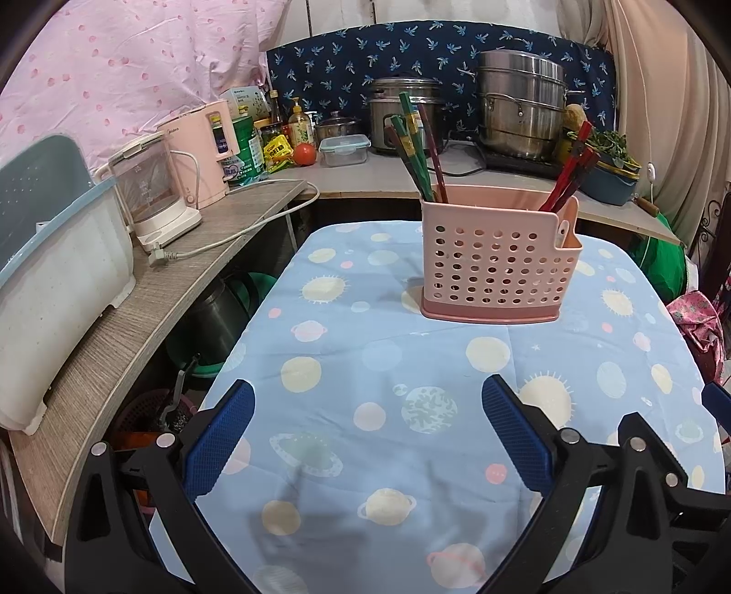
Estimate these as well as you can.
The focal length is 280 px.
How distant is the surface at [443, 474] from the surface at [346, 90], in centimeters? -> 124.1 centimeters.
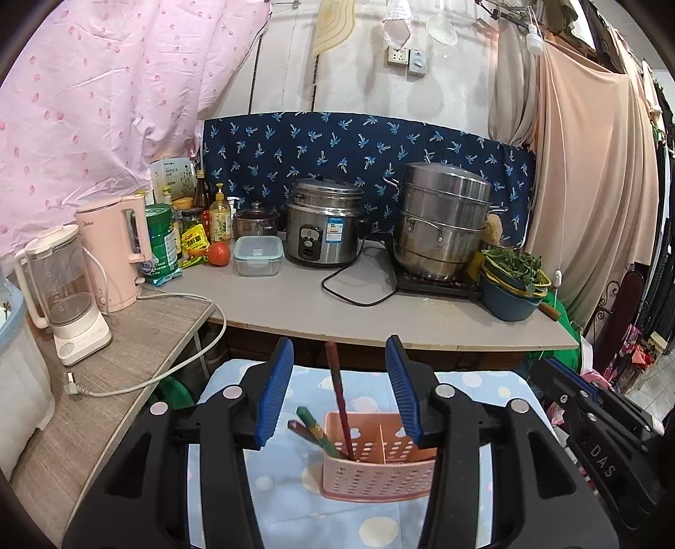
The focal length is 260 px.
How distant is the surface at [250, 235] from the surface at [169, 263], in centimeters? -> 35.7 centimeters.
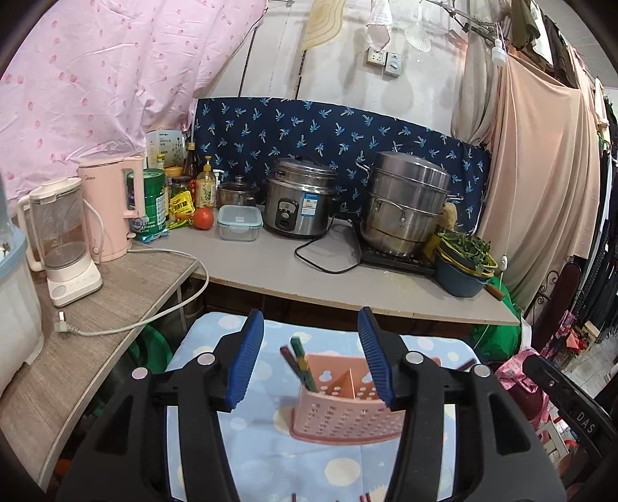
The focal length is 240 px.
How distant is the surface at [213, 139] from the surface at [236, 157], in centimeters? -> 14.9 centimeters.
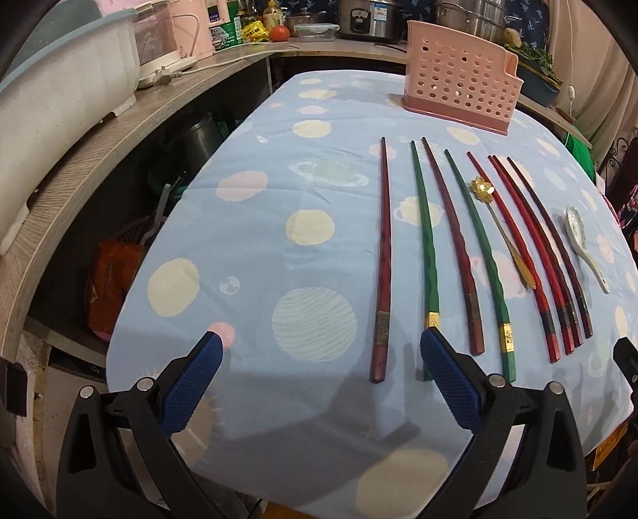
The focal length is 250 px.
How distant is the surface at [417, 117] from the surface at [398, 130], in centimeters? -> 6.5 centimeters.
